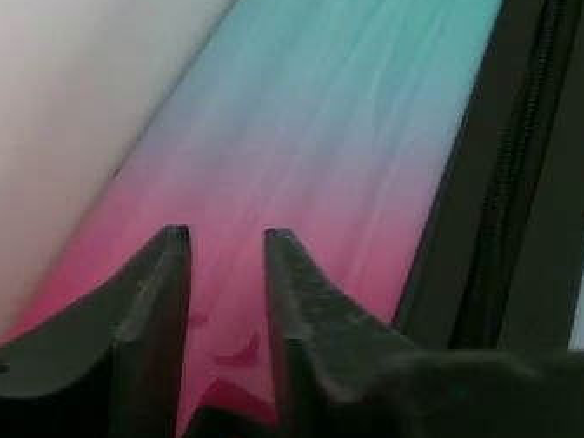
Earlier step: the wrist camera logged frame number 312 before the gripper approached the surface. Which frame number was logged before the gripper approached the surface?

Frame number 312.

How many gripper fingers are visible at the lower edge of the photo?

Two gripper fingers are visible.

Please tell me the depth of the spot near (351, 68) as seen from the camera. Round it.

approx. 0.21 metres

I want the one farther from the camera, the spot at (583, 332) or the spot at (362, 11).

the spot at (362, 11)

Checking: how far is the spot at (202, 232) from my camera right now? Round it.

approx. 0.19 metres

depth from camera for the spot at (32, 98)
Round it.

approx. 0.17 metres

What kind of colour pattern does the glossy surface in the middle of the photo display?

It displays a smooth gradient that shifts from turquoise to deep pink.

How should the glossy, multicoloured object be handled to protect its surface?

Grip gently and avoid scratching it.

